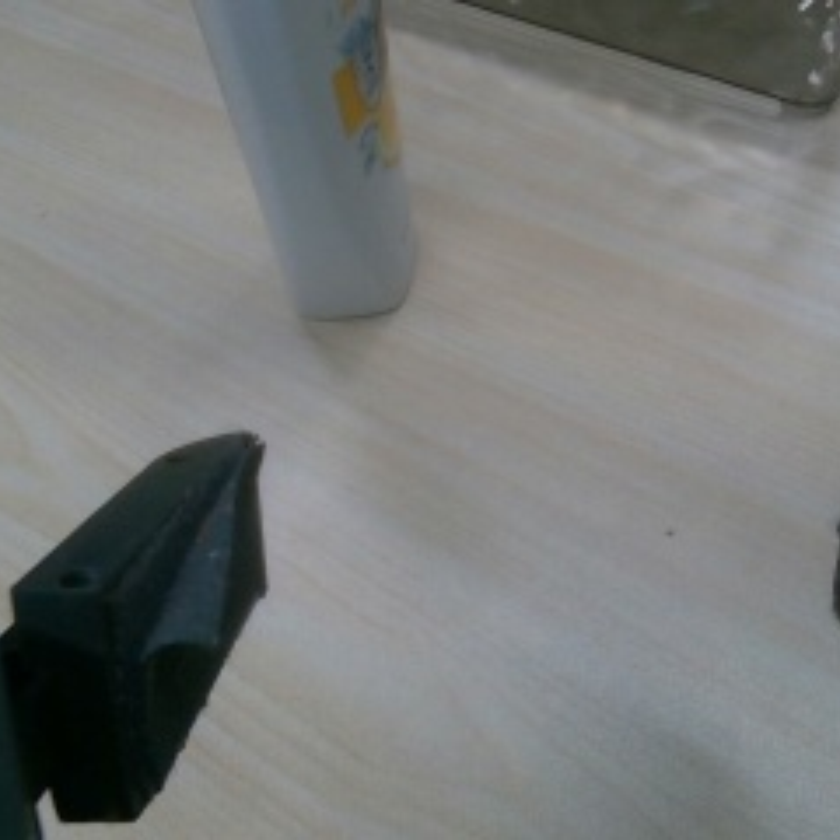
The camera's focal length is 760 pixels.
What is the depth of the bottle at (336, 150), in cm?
16.2
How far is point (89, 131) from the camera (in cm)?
25.4
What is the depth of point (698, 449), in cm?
17.0
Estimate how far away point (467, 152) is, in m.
0.237
